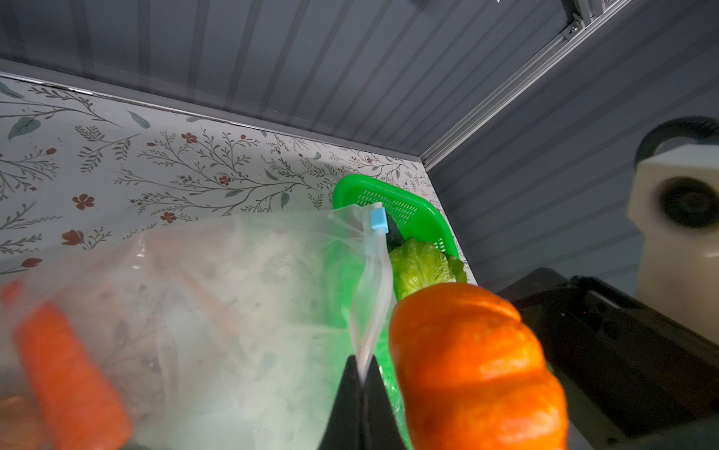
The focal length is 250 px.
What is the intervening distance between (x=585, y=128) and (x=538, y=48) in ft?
0.643

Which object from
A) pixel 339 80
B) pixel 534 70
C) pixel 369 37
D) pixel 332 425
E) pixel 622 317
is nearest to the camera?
pixel 332 425

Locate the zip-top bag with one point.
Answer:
[233, 311]

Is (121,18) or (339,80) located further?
(339,80)

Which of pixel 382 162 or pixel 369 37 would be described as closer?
pixel 369 37

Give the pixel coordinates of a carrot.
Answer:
(70,374)

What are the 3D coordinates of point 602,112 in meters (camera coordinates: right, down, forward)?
(0.501, -0.217, 0.520)

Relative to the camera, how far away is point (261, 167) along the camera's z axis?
423 millimetres

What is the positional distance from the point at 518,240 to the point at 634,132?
28.7 cm

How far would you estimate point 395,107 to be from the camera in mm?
584

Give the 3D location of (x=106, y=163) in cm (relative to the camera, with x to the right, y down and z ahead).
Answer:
(-29.9, -6.8, 29.7)

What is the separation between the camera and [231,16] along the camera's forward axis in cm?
33.6

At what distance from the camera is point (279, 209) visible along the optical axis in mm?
405

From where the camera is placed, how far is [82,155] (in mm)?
287

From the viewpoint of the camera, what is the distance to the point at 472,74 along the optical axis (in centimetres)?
57.1

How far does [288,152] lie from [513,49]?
0.521 m

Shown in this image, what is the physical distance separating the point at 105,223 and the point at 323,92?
0.382 m

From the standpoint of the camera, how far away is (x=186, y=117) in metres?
0.382

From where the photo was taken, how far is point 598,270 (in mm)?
532
